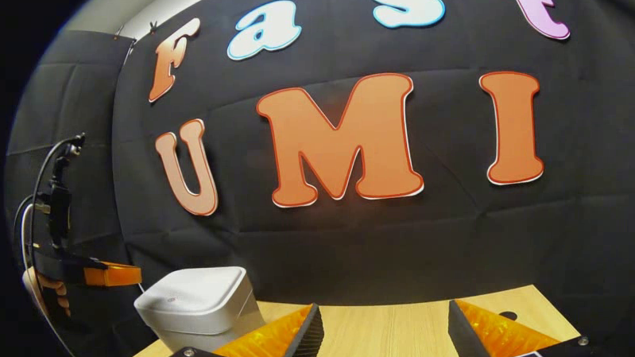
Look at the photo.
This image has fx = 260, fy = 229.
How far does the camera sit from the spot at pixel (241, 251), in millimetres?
approximately 699 mm
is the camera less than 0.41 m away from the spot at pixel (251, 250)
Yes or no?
no
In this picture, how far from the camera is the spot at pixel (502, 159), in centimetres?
approximately 49.8 cm
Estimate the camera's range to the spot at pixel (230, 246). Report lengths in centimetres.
approximately 70.2 cm
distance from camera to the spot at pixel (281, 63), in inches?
approximately 22.8 in
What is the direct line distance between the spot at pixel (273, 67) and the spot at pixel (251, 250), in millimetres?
approximately 548 mm
